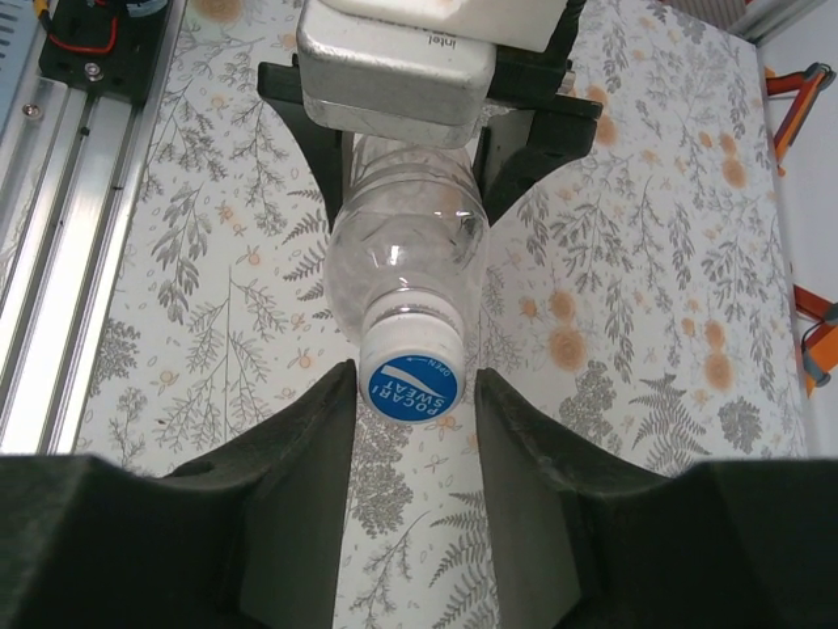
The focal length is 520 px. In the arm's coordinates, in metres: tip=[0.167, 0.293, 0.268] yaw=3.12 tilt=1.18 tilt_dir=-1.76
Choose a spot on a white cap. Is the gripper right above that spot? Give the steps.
White cap: pixel (411, 370)
Where the gripper would land: (415, 378)
Offset right in the image ≈ -0.006 m
Offset up in the image ≈ 0.001 m
Image right, in the arm's axes = (cos(yaw), sin(yaw)) = (cos(3.12), sin(3.12)) = (-1.000, 0.022)
Image up, in the arm's axes = (-sin(yaw), cos(yaw)) = (-0.022, -1.000)
Move = offset right · image right + offset up · image up = -0.006 · (-1.000, 0.022) + 0.001 · (-0.022, -1.000) = (0.006, -0.001) m
New position = tip + move = (0.167, 0.293) + (0.006, -0.001) = (0.173, 0.292) m
Length of the move = √(0.006² + (-0.001)²) = 0.006 m
Lined up (within 0.02 m)? 0.006 < 0.02, so yes
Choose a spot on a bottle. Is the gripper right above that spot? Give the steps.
Bottle: pixel (409, 245)
Where the gripper would land: (415, 378)
Offset right in the image ≈ -0.002 m
Offset up in the image ≈ 0.042 m
Image right, in the arm's axes = (cos(yaw), sin(yaw)) = (cos(3.12), sin(3.12)) = (-1.000, 0.022)
Image up, in the arm's axes = (-sin(yaw), cos(yaw)) = (-0.022, -1.000)
Move = offset right · image right + offset up · image up = -0.002 · (-1.000, 0.022) + 0.042 · (-0.022, -1.000) = (0.001, -0.042) m
New position = tip + move = (0.167, 0.293) + (0.001, -0.042) = (0.168, 0.251) m
Length of the move = √(0.001² + (-0.042)²) = 0.042 m
Lined up (within 0.02 m)? 0.042 ≥ 0.02, so no
